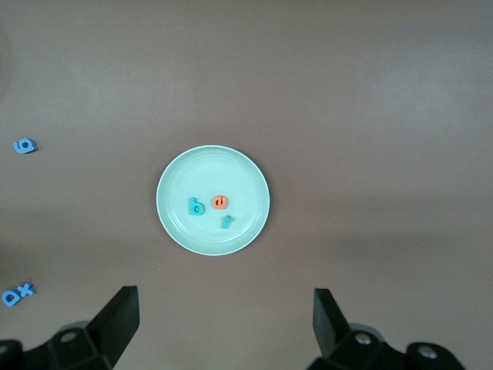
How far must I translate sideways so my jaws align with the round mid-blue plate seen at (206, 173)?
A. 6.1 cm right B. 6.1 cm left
B. 6.1 cm left
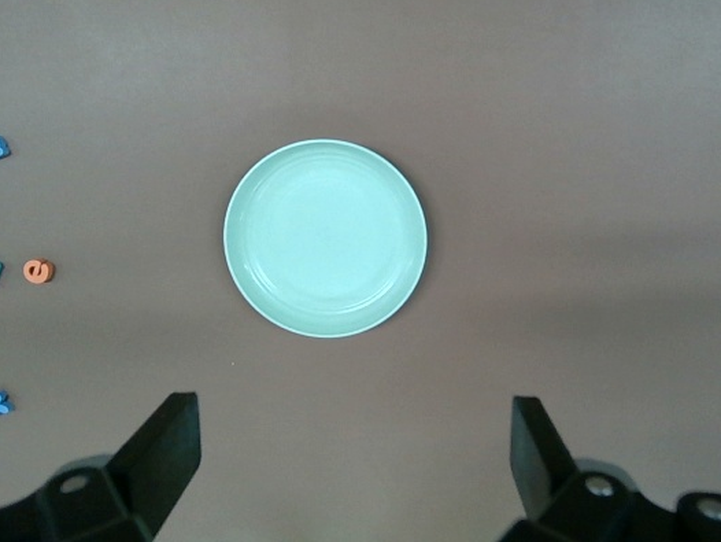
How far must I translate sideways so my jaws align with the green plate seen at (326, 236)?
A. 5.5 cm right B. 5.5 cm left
B. 5.5 cm left
